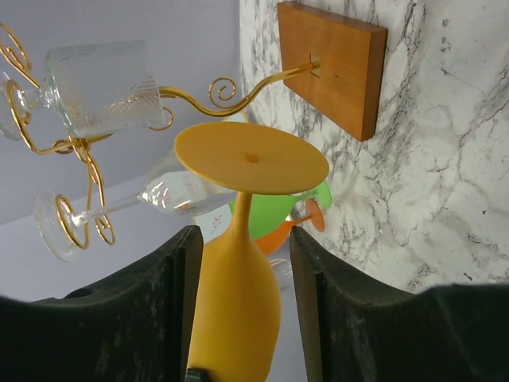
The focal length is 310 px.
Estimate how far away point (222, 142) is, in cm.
15.2
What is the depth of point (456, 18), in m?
0.226
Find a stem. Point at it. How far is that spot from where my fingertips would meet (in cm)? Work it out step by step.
Where the fingertips would meet: at (244, 234), depth ≈ 14.9 cm
Stem: at (80, 218), depth ≈ 27.8 cm
Ahead = object depth - fingertip depth = 27.8 - 14.9 = 12.9 cm
Right of the fingertips ≈ -15.3 cm
Down from the fingertips ≈ 0.3 cm
Straight-line distance = √(ahead² + right² + down²) = √(12.9² + (-15.3)² + 0.3²) = 20.0 cm
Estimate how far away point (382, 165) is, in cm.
37.3
